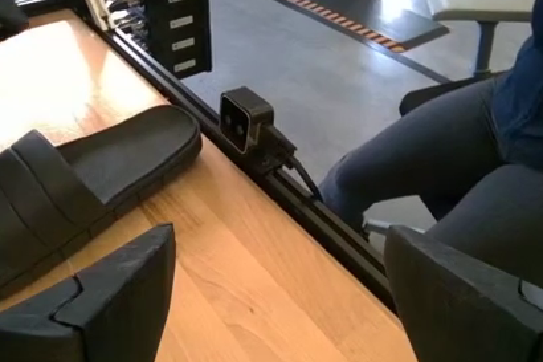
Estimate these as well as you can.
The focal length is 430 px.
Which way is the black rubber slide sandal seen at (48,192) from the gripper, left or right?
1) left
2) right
1)
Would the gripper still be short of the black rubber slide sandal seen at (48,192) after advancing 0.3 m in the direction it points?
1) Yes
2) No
2)
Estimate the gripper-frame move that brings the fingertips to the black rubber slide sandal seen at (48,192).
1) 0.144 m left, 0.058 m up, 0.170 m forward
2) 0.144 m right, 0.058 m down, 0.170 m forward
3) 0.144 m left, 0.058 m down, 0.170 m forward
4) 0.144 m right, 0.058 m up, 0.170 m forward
3)
